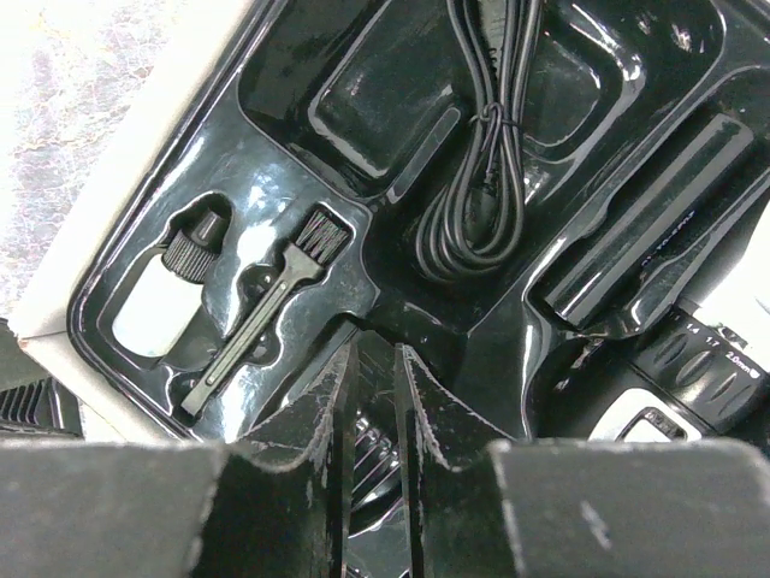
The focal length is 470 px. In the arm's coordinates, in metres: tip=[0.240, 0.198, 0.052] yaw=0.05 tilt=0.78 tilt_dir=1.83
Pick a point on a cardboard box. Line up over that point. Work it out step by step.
Cardboard box: at (183, 69)
Where the gripper would land: (376, 355)
Error right in the image ≈ -0.050 m
Error up in the image ≈ 0.084 m
Image right, in the arm's axes = (cos(yaw), sin(yaw)) = (cos(0.05), sin(0.05)) = (0.999, 0.050)
Image up, in the arm's axes = (-sin(yaw), cos(yaw)) = (-0.050, 0.999)
Move = error right × image right + error up × image up = -0.050 × (0.999, 0.050) + 0.084 × (-0.050, 0.999) = (-0.054, 0.081) m
Goal = tip + move = (0.240, 0.198) + (-0.054, 0.081) = (0.186, 0.279) m
Length of the move = √((-0.054)² + 0.081²) = 0.097 m
Lined up to begin with (within 0.02 m)? 0.097 ≥ 0.02, so no
